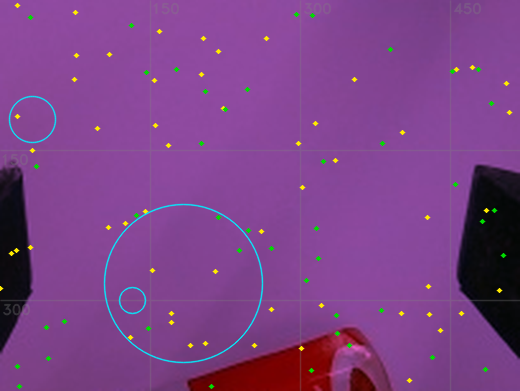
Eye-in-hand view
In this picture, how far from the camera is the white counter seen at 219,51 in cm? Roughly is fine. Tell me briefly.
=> 25 centimetres.
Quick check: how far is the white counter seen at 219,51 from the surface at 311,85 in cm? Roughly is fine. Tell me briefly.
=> Around 4 centimetres.
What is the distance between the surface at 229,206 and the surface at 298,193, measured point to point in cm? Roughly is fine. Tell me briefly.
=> Somewhere around 3 centimetres.
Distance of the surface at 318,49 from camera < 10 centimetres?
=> No
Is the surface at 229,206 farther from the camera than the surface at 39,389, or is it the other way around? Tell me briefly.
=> The surface at 229,206, I'd say.
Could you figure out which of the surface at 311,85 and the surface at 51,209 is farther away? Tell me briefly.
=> The surface at 311,85, I'd say.
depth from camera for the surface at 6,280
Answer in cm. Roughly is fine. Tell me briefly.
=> I'd estimate 8 centimetres.
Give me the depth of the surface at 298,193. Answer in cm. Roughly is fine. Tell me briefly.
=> The camera is 22 centimetres from the surface at 298,193.
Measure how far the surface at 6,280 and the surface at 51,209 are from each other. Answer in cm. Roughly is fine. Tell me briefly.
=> 13 centimetres
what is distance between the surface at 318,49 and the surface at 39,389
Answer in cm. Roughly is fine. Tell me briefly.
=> About 18 centimetres apart.
